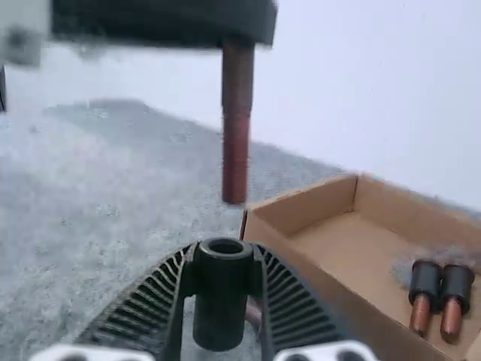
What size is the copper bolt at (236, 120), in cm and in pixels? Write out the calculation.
True size ≈ 4.9 cm
Edge pixels: (235, 204), (238, 42)
Size in pixels = √((238 - 235)² + (204 - 42)²) = 162 px
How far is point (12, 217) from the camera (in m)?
0.291
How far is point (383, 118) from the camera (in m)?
0.410
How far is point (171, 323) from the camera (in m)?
0.085
